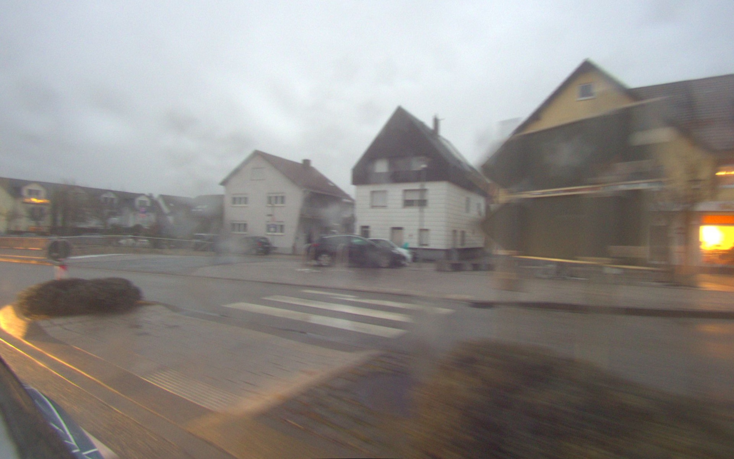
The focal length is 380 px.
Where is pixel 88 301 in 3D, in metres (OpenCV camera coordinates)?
(-4.54, 1.19, 6.35)

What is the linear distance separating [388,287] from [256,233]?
31178 millimetres

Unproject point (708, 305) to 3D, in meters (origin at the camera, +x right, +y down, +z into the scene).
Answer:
(6.76, 1.46, 7.43)

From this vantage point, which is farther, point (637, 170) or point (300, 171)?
point (300, 171)

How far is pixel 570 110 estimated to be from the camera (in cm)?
259

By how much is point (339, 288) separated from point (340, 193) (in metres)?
34.5

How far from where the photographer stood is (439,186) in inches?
1199

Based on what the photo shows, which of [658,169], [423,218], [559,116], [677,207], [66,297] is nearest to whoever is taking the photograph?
[677,207]

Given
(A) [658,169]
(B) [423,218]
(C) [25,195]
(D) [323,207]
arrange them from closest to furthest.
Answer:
(A) [658,169] < (B) [423,218] < (D) [323,207] < (C) [25,195]

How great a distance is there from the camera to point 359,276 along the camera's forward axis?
12423 millimetres

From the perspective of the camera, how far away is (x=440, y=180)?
30.4 m

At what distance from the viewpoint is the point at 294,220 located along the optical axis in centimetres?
3675

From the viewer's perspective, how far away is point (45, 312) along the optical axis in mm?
6851

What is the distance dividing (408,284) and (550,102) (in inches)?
329

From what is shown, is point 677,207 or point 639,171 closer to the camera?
point 677,207

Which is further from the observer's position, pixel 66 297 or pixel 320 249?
pixel 320 249

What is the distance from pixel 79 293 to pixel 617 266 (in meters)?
8.86

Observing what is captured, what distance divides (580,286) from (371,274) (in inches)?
248

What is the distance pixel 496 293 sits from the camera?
8.96 m

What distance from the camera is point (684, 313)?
725 cm

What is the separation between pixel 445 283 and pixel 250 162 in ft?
107

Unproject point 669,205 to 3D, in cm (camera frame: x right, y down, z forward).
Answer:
(167, -12, 206)

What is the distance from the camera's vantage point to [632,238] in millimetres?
2187
